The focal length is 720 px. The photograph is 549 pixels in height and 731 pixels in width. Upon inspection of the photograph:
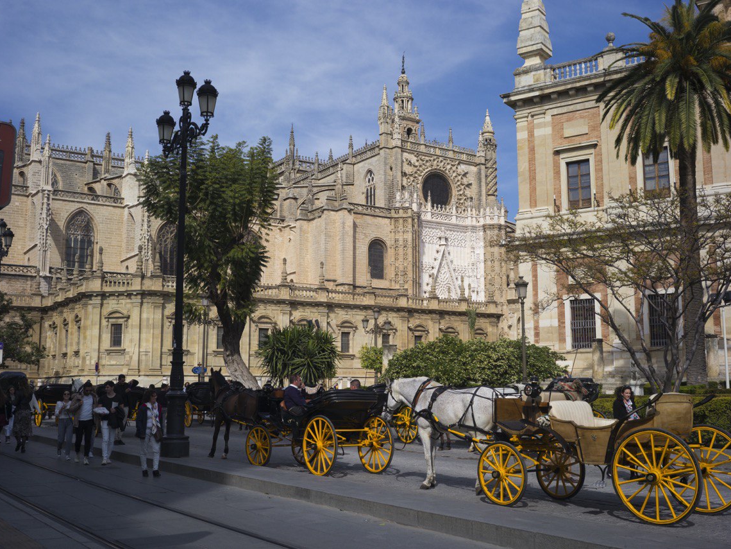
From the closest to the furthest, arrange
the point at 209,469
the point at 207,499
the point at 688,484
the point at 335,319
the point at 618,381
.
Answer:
1. the point at 688,484
2. the point at 207,499
3. the point at 209,469
4. the point at 618,381
5. the point at 335,319

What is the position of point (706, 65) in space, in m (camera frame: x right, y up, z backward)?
(8.81, 5.39, -18.51)

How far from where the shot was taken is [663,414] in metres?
7.57

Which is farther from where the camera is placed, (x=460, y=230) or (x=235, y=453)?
(x=460, y=230)

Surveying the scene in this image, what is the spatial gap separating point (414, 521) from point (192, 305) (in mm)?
18679

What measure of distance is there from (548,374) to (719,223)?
660 cm

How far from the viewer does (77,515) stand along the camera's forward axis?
8726 millimetres

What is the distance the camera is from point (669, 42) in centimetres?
1908

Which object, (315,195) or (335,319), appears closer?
(335,319)

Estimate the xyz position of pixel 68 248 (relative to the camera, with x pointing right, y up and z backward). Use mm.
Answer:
(-21389, 1899, -52779)

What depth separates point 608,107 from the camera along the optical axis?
21317 millimetres

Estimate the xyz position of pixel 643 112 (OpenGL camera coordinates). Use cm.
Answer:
(754, 438, -1946)

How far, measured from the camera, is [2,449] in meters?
18.1

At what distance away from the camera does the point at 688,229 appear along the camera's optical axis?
57.9 feet

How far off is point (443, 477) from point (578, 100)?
18610mm

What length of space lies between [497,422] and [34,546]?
5.39 metres

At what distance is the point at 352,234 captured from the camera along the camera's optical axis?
184ft

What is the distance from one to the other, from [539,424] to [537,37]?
73.3ft

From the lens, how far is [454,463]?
1428 cm

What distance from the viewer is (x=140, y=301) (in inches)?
1549

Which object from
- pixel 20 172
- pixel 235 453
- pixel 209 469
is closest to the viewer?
pixel 209 469

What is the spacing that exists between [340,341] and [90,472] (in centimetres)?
3280

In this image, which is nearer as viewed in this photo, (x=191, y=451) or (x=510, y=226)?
(x=191, y=451)
